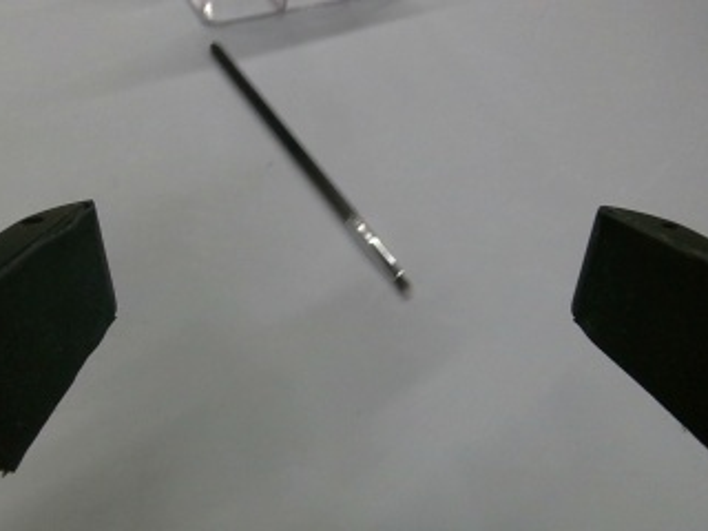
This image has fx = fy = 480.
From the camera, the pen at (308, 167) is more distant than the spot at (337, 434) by 51 mm.
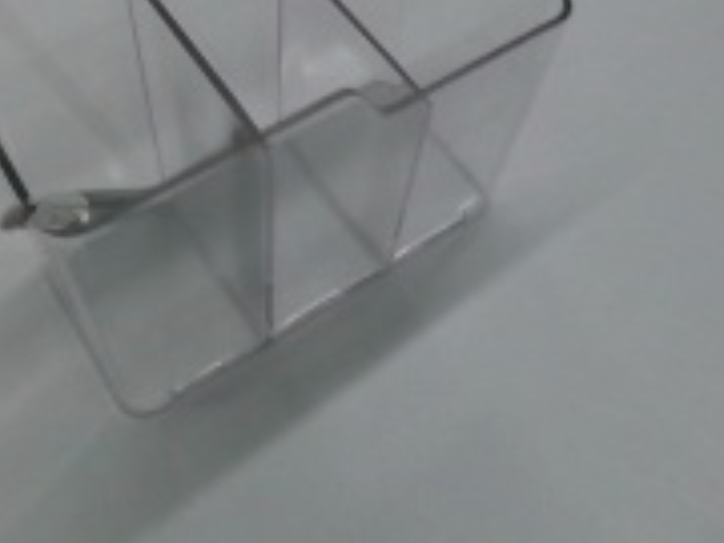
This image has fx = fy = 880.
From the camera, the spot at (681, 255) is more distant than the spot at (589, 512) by 38 mm.
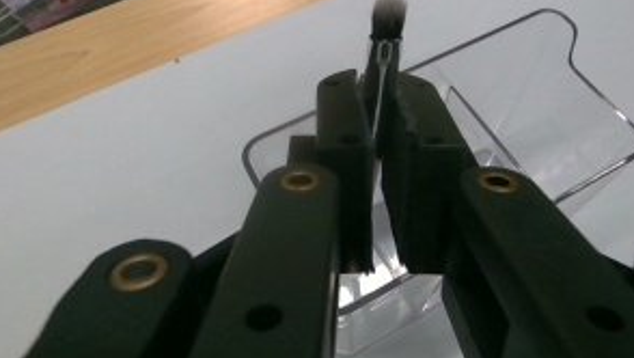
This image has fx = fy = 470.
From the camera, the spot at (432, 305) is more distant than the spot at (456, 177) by 128 mm.
